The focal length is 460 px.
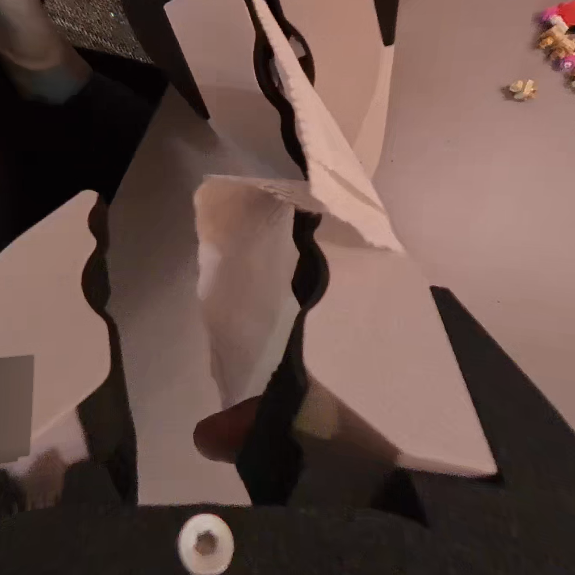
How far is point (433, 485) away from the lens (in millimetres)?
67

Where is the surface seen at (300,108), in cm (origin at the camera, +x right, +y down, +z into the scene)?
(0.2, -4.5, 10.9)

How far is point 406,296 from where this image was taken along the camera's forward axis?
0.094 m

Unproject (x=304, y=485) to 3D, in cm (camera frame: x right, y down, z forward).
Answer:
(0.1, 2.4, 6.3)

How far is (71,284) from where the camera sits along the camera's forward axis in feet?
0.276

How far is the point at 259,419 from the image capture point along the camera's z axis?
0.118m

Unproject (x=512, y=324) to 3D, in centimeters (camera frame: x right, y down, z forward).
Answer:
(11.0, 1.6, 26.3)

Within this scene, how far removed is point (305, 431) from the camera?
0.076 meters

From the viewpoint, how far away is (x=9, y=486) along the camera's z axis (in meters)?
0.059

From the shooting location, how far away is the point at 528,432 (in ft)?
0.246

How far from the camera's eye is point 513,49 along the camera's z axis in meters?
0.254

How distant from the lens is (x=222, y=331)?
0.414 feet
